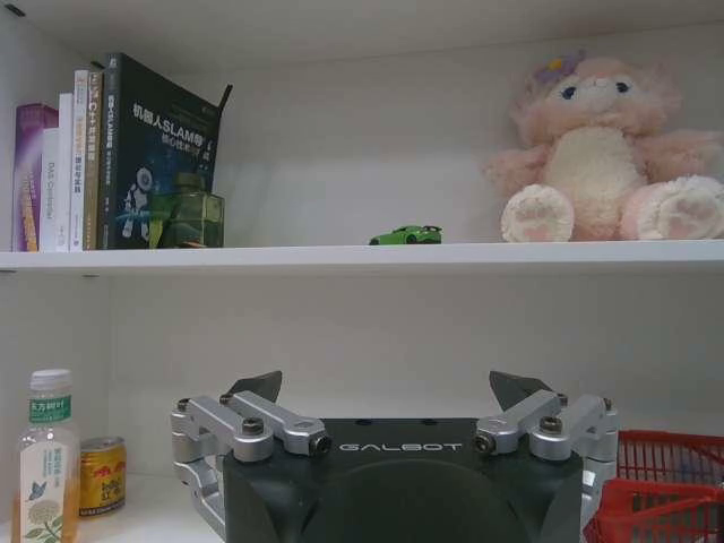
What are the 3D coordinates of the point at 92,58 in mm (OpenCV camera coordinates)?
(-429, -348, 701)

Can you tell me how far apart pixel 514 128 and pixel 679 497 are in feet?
1.584

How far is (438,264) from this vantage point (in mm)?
438

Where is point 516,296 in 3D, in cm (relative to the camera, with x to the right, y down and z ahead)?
(21.8, 2.8, 63.1)

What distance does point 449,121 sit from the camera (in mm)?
655

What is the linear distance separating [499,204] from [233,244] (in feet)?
1.360

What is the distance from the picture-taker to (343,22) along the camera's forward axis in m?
0.597

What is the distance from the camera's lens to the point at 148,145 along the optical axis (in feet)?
1.966

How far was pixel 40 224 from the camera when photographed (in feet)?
1.882

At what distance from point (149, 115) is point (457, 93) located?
43.5 centimetres

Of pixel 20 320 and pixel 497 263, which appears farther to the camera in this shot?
pixel 20 320

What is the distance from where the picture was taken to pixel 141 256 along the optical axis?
47.5cm

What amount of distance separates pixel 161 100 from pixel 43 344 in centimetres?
38.3

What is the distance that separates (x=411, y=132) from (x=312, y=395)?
0.424m

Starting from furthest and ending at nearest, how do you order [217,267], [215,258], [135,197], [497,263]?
1. [135,197]
2. [217,267]
3. [215,258]
4. [497,263]

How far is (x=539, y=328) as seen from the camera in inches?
24.56

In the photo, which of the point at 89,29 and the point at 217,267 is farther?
the point at 89,29

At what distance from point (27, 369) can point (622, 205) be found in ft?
2.531

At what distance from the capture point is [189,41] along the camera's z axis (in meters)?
0.648

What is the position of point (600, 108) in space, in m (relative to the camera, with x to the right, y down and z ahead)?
(0.273, -0.195, 0.508)

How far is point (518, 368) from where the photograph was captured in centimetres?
62.8

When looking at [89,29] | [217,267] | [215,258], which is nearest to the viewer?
[215,258]
